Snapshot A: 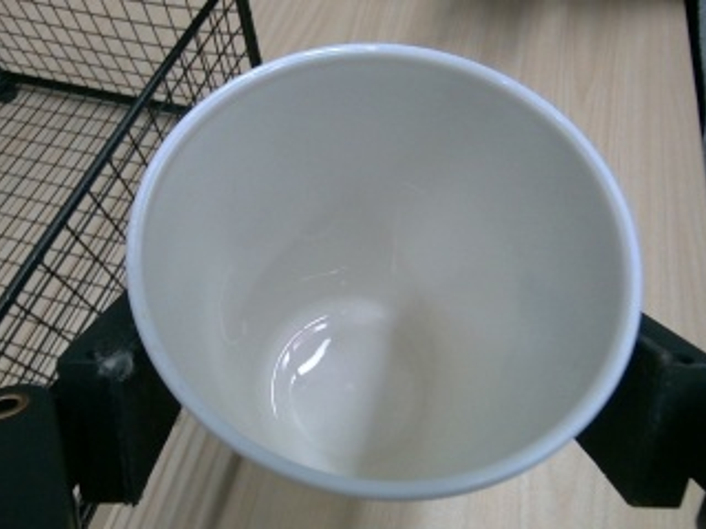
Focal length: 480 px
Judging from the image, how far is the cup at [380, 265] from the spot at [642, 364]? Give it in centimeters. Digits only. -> 6.0
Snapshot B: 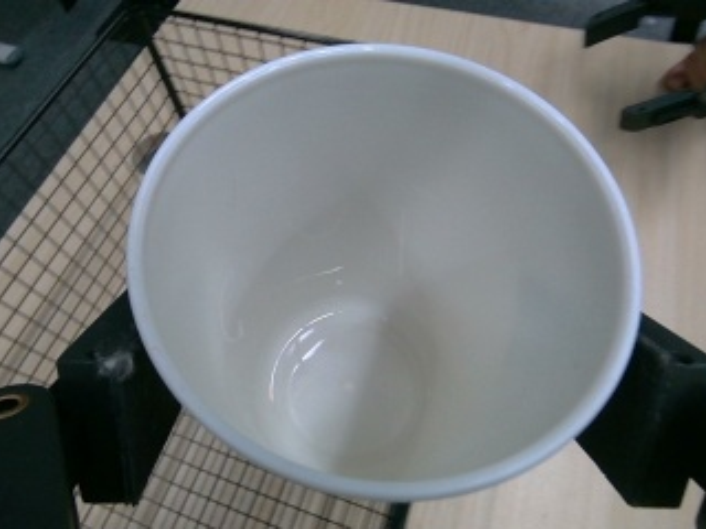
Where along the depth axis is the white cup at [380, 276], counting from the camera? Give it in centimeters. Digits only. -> 12.2
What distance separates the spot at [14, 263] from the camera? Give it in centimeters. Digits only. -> 35.3
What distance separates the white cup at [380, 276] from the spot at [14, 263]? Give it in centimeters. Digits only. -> 35.7
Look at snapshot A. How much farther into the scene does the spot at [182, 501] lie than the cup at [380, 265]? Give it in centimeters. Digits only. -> 6.9
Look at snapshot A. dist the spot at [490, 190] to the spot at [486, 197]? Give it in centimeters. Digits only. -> 0.2
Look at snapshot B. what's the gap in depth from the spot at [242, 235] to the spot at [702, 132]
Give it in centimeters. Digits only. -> 31.8
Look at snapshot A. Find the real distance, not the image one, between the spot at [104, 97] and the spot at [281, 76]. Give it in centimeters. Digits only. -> 28.5
